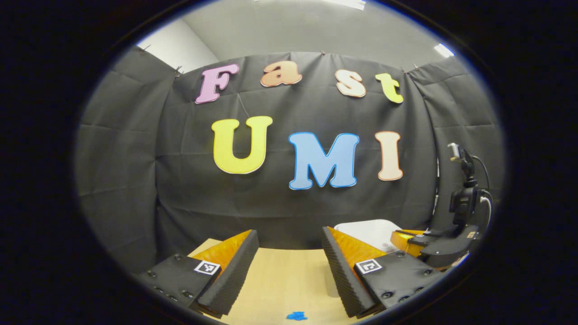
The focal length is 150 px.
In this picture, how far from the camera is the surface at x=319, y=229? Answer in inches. 28.6 inches
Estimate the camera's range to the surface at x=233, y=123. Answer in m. 0.733 metres
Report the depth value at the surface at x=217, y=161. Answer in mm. 724 millimetres
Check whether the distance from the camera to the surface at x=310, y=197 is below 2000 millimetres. yes
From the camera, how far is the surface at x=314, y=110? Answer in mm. 754 millimetres
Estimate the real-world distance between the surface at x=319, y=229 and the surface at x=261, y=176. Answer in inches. 18.4 inches
